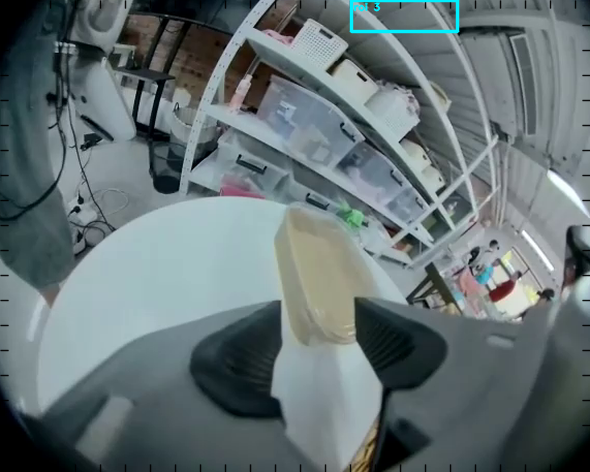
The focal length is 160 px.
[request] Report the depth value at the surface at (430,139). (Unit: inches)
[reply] 41.2
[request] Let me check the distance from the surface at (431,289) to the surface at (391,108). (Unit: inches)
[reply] 51.4
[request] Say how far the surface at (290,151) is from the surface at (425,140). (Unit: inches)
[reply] 63.0
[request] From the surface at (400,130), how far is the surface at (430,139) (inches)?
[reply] 32.4
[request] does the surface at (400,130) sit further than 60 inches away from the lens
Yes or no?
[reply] no
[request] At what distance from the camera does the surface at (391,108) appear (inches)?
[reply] 24.2
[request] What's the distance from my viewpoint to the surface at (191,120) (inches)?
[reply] 38.4
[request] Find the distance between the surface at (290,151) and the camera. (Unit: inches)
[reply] 29.2
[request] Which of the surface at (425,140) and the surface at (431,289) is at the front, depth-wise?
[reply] surface at (431,289)
